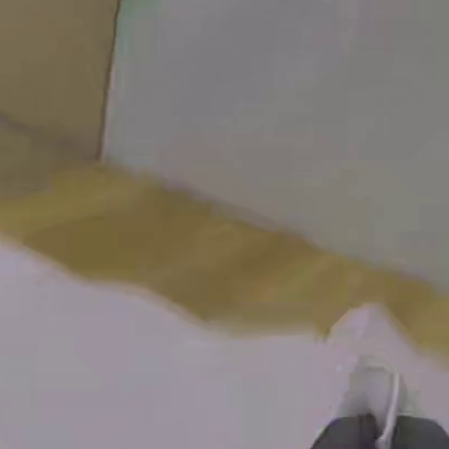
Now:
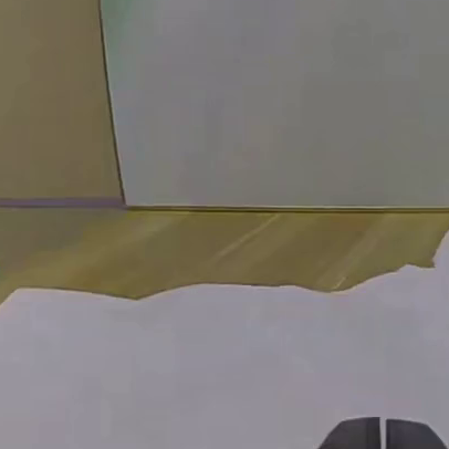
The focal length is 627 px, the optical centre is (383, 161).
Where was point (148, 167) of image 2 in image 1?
[132, 139]
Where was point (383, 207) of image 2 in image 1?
[321, 246]
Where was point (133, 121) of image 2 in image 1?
[128, 91]
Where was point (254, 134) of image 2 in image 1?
[230, 144]
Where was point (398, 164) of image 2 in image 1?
[345, 215]
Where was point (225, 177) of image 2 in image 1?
[194, 170]
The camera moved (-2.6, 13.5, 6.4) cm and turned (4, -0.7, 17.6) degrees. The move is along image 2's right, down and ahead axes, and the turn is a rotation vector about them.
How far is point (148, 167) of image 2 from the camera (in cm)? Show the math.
In image 1: (132, 139)
Lens distortion: too large to triangulate
Depth ≈ 86.8 cm
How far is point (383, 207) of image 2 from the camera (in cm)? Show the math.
In image 1: (321, 246)
Lens distortion: small
Without the rotation = (321, 246) rotated by (-4, 0.7, -17.6) degrees = (364, 304)
Parallax in y = 304 − 207 = 97 px
Pixels from centre = 304 − 161 = 143 px
Depth = (focal length × move down − pixels from centre × move ahead) ÷ parallax = (627 × 13.5 − 143 × 6.4) ÷ 97 = (8464.5 − 915.2) ÷ 97 = 7549.3 ÷ 97 = 77.8 cm
